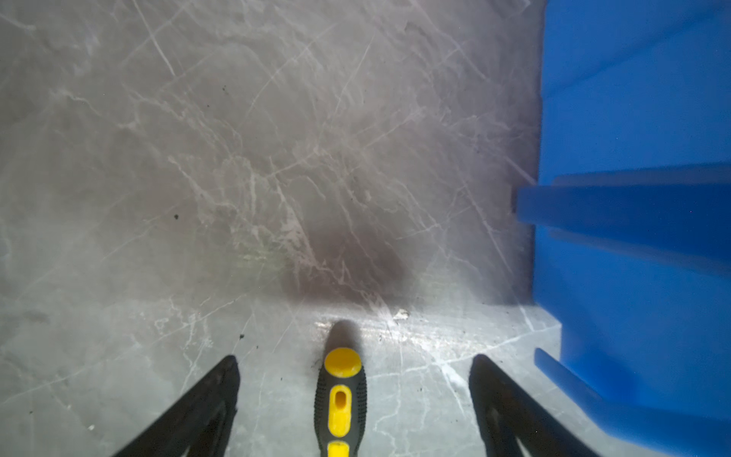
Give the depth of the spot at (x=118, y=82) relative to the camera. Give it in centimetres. approx. 12.2 cm
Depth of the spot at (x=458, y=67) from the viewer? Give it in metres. approx. 0.122 m
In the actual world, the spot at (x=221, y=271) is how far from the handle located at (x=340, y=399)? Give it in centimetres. approx. 8.3 cm
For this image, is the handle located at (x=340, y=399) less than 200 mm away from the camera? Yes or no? yes
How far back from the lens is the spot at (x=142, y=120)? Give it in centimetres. approx. 12.4 cm
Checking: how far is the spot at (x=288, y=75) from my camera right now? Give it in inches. approx. 4.8 in
